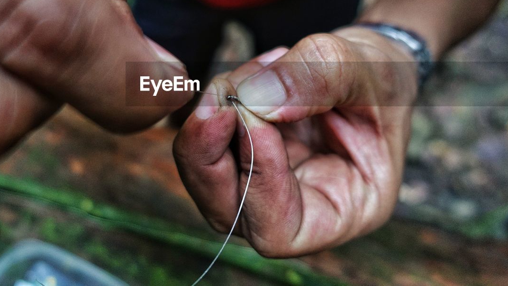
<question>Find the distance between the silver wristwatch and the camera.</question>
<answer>Approximately 36.1 cm</answer>
